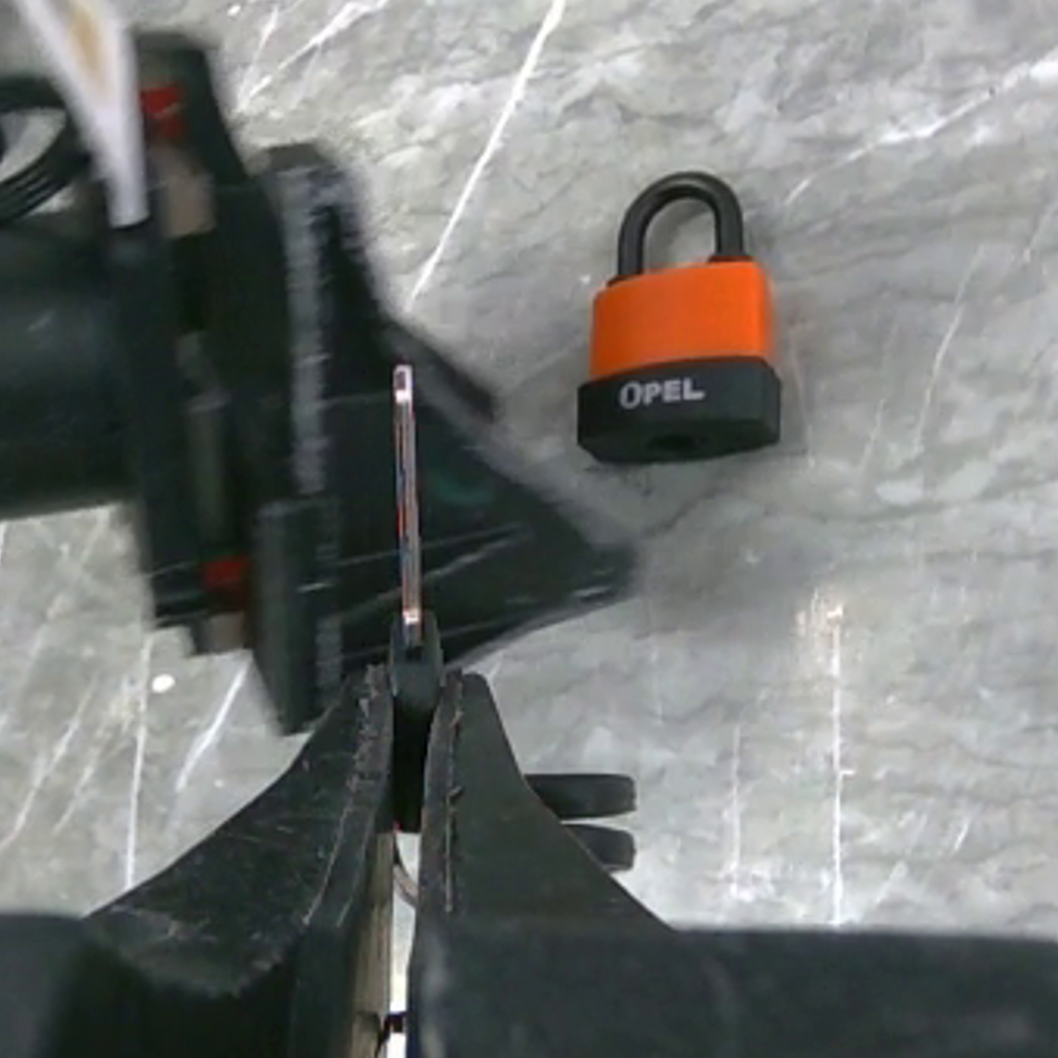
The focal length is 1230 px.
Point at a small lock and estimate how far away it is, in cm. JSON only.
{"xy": [685, 385], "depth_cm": 27.8}
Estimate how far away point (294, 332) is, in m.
0.188
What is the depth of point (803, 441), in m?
0.287
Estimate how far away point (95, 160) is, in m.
0.192
